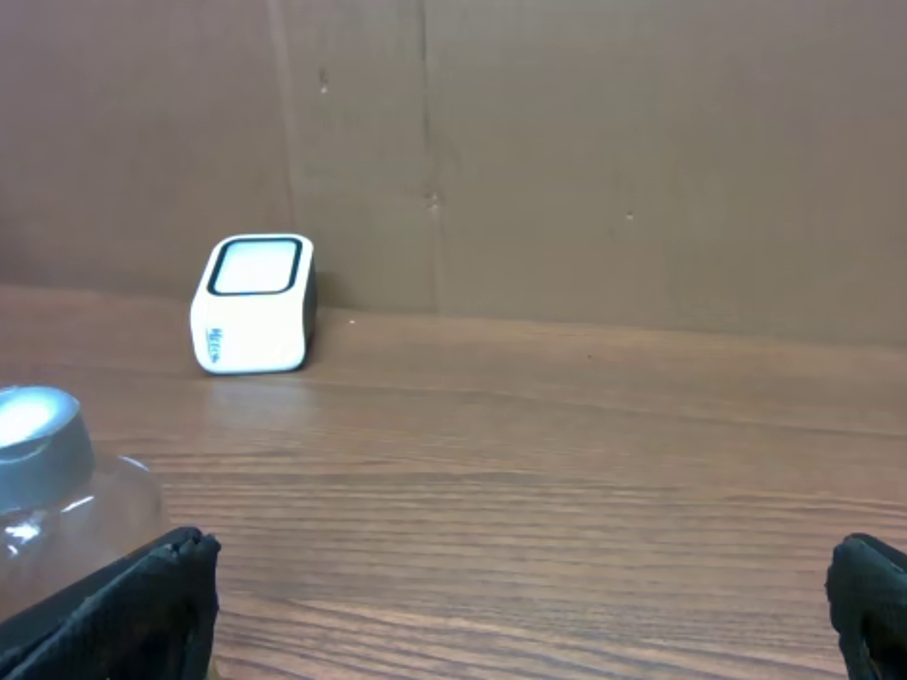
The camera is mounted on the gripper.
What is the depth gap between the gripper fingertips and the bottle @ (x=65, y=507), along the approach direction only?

69 millimetres

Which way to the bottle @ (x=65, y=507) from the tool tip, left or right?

Left

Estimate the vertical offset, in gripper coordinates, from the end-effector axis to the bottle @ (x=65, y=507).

Down 48 millimetres

